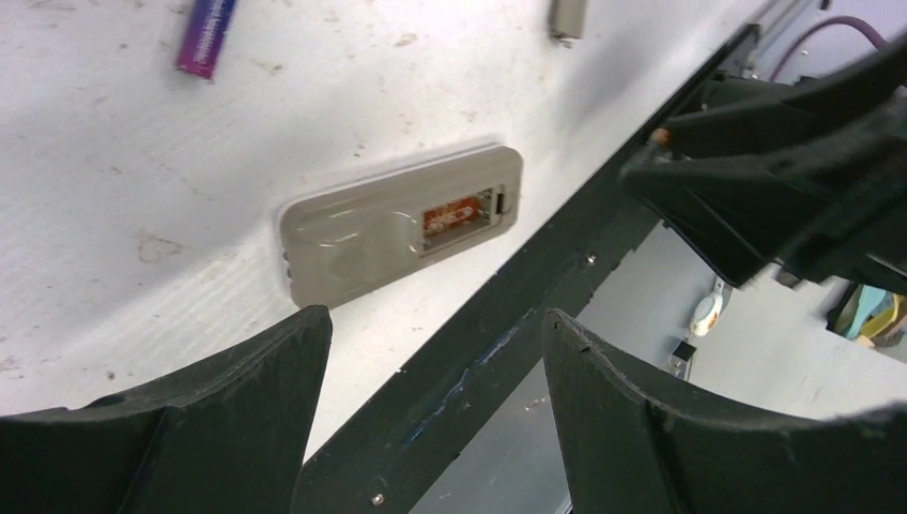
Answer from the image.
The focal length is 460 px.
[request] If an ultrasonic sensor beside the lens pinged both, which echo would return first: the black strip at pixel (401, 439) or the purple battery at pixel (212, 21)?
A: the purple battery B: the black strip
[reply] A: the purple battery
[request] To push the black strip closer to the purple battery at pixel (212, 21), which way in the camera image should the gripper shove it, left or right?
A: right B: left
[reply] B: left
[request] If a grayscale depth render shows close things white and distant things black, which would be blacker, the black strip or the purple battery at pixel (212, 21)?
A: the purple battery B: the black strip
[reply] B: the black strip
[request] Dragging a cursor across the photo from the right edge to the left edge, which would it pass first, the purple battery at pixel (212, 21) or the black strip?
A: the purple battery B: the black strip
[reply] B: the black strip
